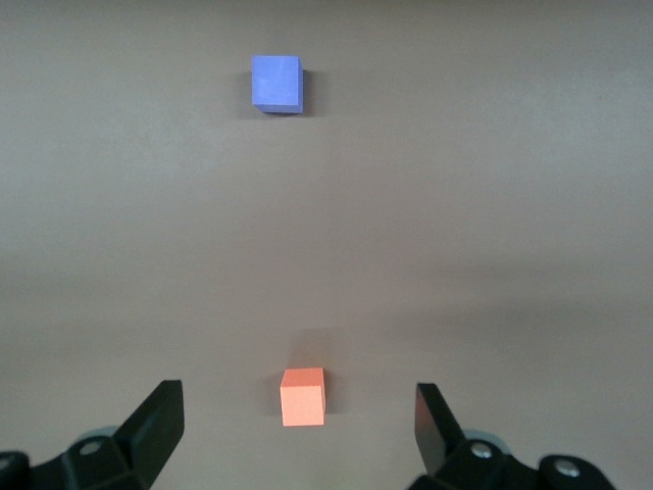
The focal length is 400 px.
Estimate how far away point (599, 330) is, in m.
0.609
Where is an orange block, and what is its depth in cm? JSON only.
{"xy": [302, 385], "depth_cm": 58.2}
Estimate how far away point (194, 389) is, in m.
0.638
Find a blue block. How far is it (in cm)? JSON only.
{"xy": [278, 76], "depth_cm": 49.4}
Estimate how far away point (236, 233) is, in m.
0.591
